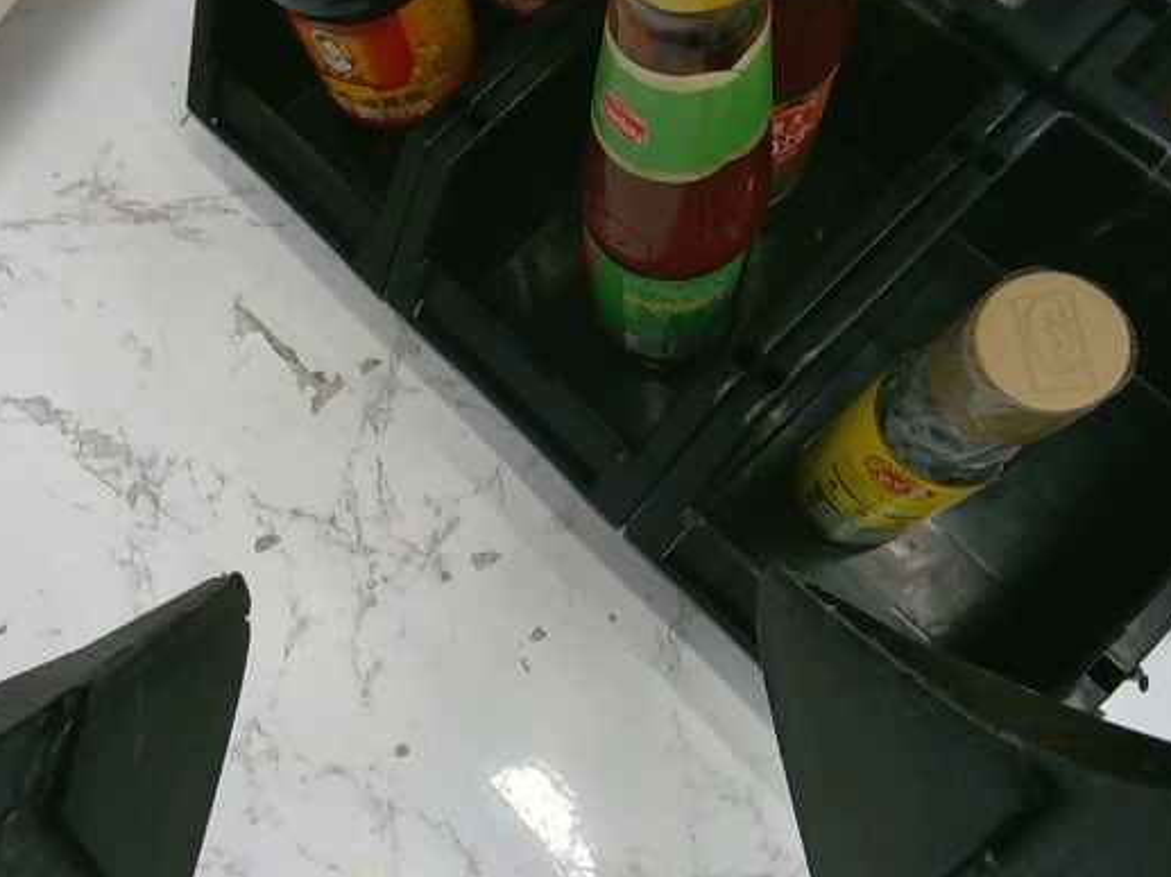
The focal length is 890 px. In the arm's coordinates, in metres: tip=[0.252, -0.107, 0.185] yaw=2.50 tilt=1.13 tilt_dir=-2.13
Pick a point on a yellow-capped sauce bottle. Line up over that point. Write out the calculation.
Yellow-capped sauce bottle: pixel (1043, 350)
Where the gripper would land: (590, 654)
Gap right in the image ≈ 0.099 m
Gap up in the image ≈ 0.045 m
Image right, in the arm's axes = (cos(yaw), sin(yaw)) = (cos(2.50), sin(2.50)) = (-0.801, 0.598)
Image up, in the arm's axes = (-sin(yaw), cos(yaw)) = (-0.598, -0.801)
Move = gap right · image right + gap up · image up = 0.099 · (-0.801, 0.598) + 0.045 · (-0.598, -0.801) = (-0.106, 0.023) m
Target = tip + move = (0.252, -0.107) + (-0.106, 0.023) = (0.146, -0.084) m
Distance to move = √((-0.106)² + 0.023²) = 0.108 m
Lined up before the move (within 0.02 m)? 0.108 ≥ 0.02, so no
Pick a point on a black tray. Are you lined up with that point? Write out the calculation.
Black tray: pixel (1063, 572)
Where the gripper would land: (590, 654)
Gap right in the image ≈ 0.158 m
Gap up in the image ≈ 0.023 m
Image right, in the arm's axes = (cos(yaw), sin(yaw)) = (cos(2.50), sin(2.50)) = (-0.801, 0.598)
Image up, in the arm's axes = (-sin(yaw), cos(yaw)) = (-0.598, -0.801)
Move = gap right · image right + gap up · image up = 0.158 · (-0.801, 0.598) + 0.023 · (-0.598, -0.801) = (-0.140, 0.076) m
Target = tip + move = (0.252, -0.107) + (-0.140, 0.076) = (0.112, -0.031) m
Distance to move = √((-0.140)² + 0.076²) = 0.159 m
Lined up (within 0.02 m)? 0.159 ≥ 0.02, so no
